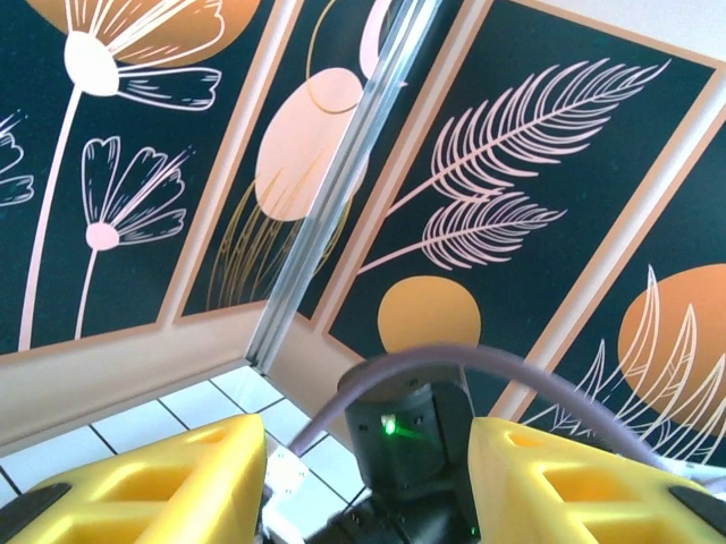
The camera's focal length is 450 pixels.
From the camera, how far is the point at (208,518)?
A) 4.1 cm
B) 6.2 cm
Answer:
B)
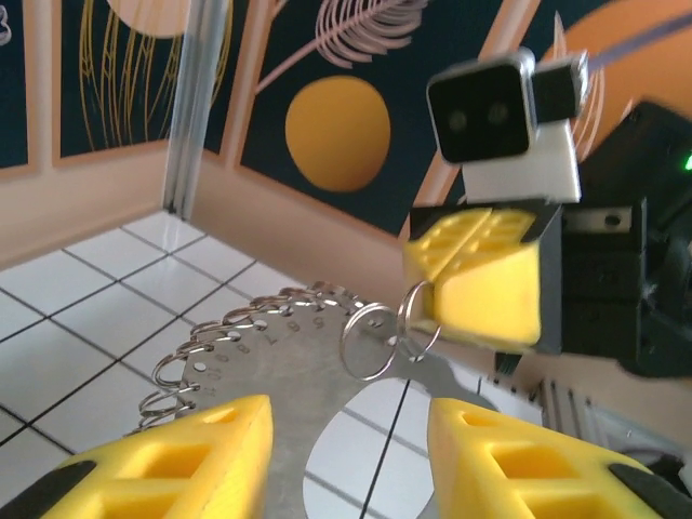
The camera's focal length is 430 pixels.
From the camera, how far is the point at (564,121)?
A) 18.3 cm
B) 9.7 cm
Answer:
A)
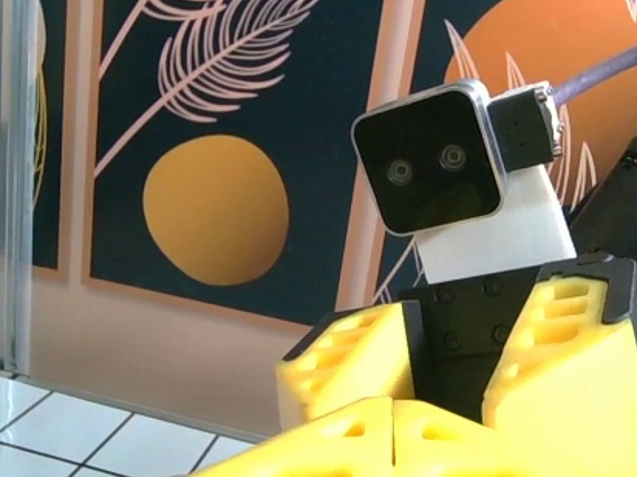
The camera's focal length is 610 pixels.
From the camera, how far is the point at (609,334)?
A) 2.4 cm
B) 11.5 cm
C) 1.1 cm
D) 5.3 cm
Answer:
B)
